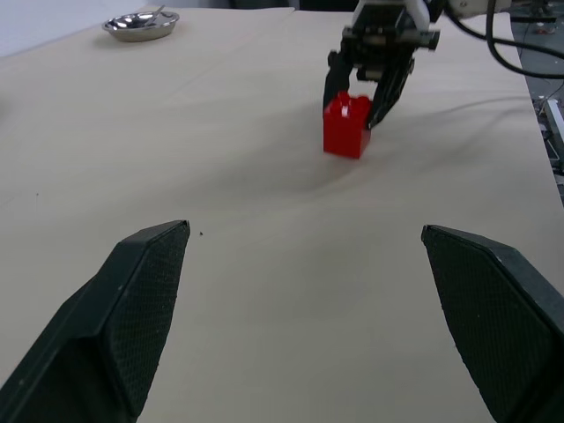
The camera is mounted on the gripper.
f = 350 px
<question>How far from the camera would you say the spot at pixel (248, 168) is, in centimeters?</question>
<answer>31 cm</answer>
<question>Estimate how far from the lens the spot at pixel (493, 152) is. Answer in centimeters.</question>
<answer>31 cm</answer>
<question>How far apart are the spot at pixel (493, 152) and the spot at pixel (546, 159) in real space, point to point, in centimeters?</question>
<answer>4 cm</answer>
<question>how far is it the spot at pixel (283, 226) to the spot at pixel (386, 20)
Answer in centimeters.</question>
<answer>18 cm</answer>
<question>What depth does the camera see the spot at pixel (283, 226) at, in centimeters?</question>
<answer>25 cm</answer>
